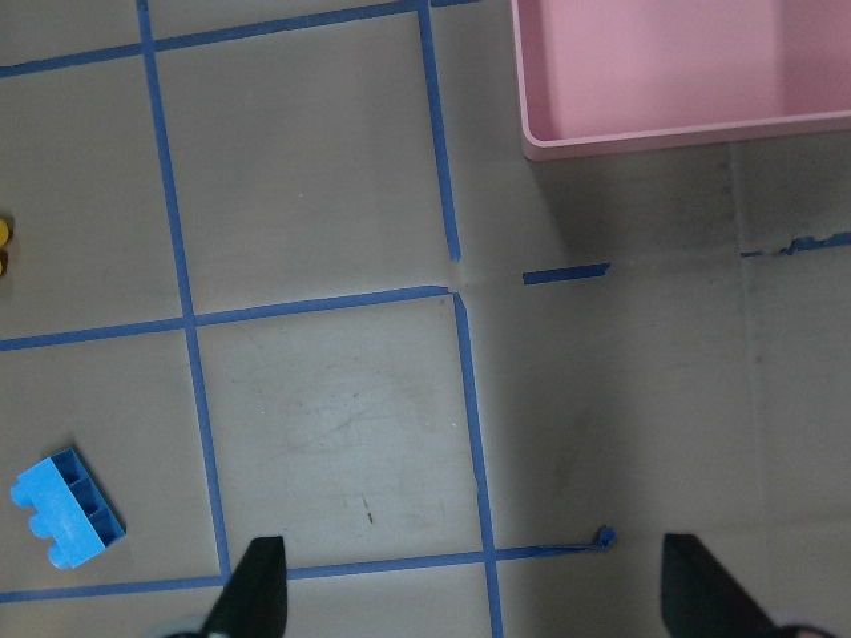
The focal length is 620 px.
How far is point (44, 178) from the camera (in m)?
0.549
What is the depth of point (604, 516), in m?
0.539
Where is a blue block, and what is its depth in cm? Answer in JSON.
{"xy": [75, 515], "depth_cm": 53.2}
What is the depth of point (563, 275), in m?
0.527
